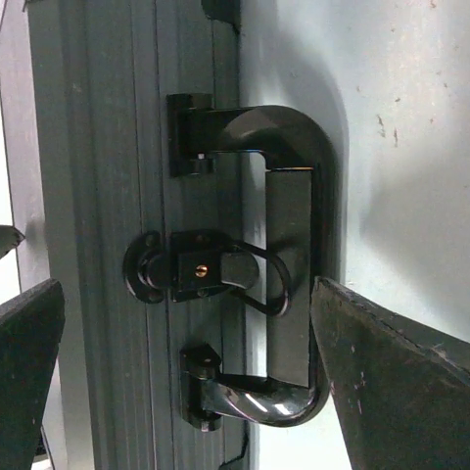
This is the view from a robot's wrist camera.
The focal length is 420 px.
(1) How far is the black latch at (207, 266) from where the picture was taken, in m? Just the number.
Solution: 0.193
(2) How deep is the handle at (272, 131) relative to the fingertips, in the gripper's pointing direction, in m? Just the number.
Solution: 0.051
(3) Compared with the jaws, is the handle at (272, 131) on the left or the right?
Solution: right
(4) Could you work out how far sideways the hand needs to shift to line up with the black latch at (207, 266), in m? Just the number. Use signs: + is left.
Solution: -0.009
